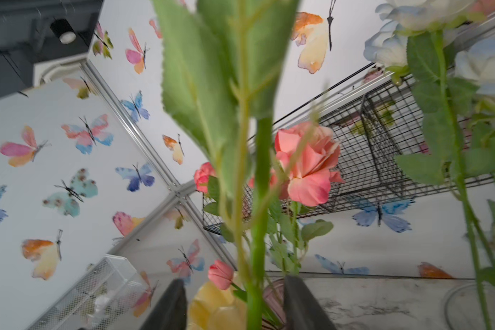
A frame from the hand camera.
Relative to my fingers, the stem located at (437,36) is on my right.
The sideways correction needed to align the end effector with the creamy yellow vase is 26 mm to the left.
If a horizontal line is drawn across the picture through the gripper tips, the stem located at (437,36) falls above it.
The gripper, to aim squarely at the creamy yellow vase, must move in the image down.
